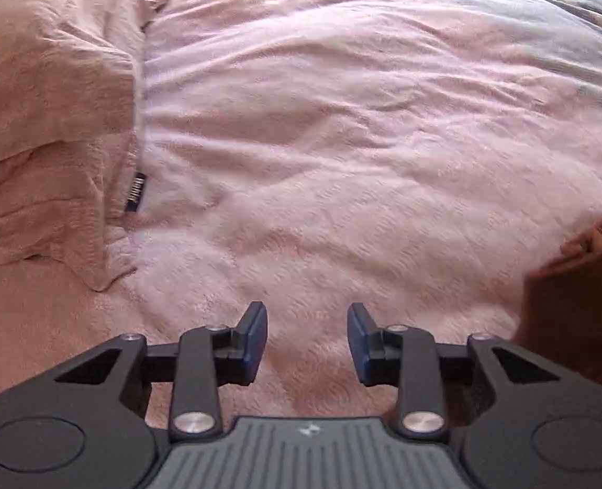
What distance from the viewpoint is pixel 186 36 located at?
39.2 cm

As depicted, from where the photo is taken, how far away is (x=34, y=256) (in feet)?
0.79

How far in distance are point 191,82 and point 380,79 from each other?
17.8 centimetres

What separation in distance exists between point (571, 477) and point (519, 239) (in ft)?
0.67

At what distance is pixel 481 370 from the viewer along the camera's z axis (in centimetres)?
7.7

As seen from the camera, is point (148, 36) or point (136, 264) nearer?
point (136, 264)

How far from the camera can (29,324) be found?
0.697 feet

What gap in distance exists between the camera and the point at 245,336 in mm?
104

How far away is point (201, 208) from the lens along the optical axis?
26.2 centimetres

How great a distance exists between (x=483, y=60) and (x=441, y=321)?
0.28 meters

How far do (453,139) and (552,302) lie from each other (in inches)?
5.74

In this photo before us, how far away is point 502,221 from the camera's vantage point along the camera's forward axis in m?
0.23

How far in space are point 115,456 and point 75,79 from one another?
0.21 meters

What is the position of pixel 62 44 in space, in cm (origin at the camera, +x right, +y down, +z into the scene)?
(-14.3, -11.5, 17.4)

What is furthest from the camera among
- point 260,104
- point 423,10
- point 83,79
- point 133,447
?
point 423,10

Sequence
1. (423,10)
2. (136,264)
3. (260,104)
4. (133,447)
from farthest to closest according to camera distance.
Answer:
(423,10), (260,104), (136,264), (133,447)

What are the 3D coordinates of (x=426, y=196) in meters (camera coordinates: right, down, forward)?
(0.083, -0.031, 0.243)

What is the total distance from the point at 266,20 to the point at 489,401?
17.40 inches

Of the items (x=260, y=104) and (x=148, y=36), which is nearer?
(x=260, y=104)

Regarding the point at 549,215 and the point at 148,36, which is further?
the point at 148,36

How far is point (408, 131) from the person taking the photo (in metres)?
0.28

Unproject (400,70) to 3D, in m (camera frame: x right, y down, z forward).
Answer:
(0.091, -0.158, 0.320)

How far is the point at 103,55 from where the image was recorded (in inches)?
7.58
